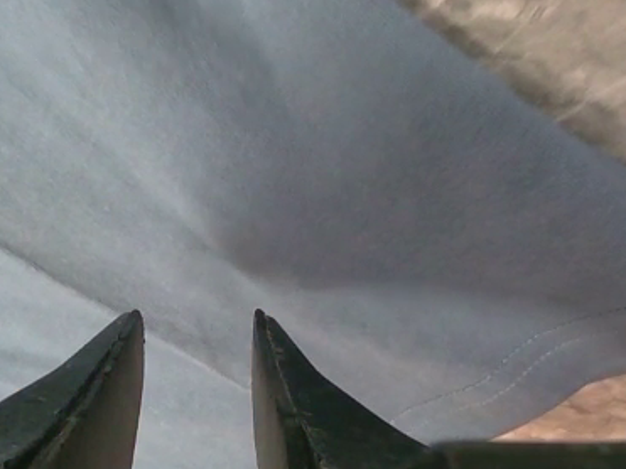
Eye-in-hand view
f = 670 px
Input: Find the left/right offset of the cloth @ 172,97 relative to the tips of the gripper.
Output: Left by 0.5 centimeters
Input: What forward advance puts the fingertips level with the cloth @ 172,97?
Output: Roughly 3.4 centimeters
